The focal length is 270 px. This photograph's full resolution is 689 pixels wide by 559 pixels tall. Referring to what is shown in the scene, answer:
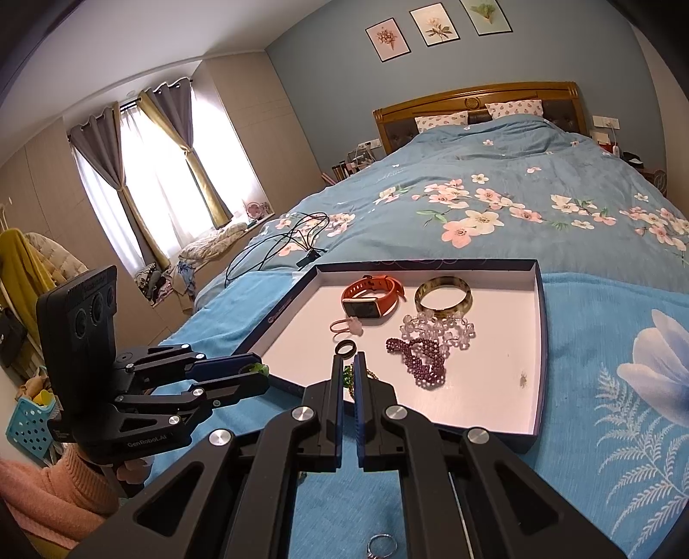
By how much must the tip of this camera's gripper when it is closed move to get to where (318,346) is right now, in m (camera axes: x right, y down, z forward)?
(-0.031, 0.017, 0.160)

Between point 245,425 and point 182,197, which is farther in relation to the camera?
point 182,197

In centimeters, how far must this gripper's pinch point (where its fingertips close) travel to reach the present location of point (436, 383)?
10.5

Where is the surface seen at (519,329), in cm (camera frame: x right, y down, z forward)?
(15.8, 2.8, 20.2)

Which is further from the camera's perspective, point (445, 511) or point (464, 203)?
point (464, 203)

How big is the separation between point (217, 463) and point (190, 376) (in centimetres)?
14.7

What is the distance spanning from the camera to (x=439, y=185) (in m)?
0.712

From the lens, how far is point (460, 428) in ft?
0.512

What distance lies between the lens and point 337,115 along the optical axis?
2224mm

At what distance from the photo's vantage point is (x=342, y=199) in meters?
1.144

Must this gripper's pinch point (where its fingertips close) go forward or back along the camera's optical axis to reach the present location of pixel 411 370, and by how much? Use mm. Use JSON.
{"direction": "forward", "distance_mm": 89}

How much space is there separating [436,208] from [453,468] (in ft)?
1.947

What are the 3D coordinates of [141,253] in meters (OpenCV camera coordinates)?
(-1.810, -0.392, 1.801)

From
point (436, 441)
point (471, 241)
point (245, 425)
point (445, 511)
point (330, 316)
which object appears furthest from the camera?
point (471, 241)

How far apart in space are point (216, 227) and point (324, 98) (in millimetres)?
1731

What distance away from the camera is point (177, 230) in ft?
6.849

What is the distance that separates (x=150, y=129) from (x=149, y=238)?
1.119 m

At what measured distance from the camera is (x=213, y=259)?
6.707 feet

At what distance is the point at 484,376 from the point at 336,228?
2.658ft

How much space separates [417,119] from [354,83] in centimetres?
77.7

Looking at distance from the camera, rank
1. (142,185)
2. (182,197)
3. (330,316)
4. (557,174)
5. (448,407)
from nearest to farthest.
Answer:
(448,407)
(330,316)
(557,174)
(142,185)
(182,197)

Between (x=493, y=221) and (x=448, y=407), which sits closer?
(x=448, y=407)

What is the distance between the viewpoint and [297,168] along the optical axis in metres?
2.586

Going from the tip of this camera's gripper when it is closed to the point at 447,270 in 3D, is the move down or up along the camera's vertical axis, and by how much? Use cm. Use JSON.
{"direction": "up", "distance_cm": 6.8}

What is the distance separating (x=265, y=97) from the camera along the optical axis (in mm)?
2103

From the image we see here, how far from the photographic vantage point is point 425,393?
0.640 feet

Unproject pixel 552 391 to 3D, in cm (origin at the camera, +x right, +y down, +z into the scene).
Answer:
(15.5, 7.0, 14.4)
